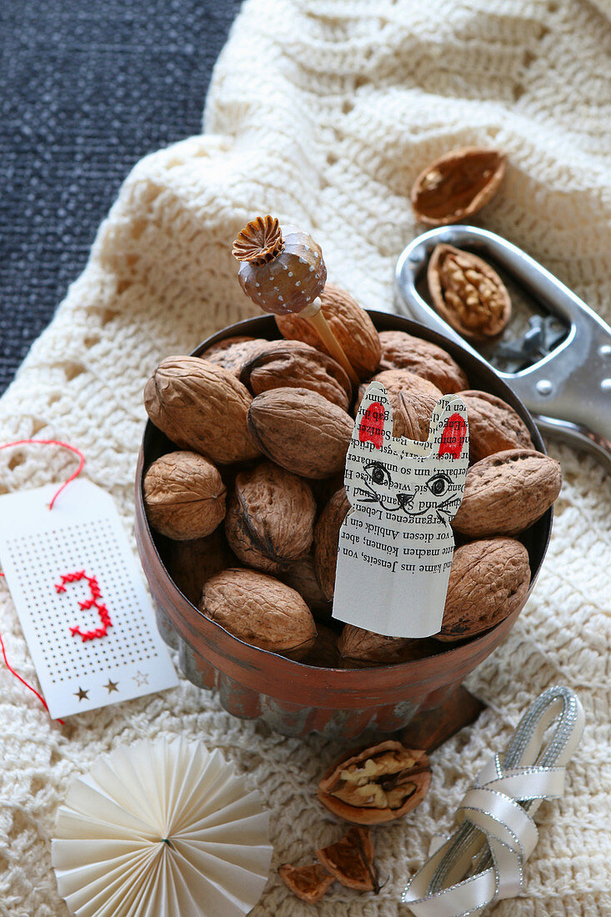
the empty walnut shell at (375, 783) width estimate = 27 mm
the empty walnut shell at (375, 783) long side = 42 mm
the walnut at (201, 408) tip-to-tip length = 44 mm
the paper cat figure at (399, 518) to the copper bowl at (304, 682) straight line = 63 mm
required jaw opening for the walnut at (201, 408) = 30 mm
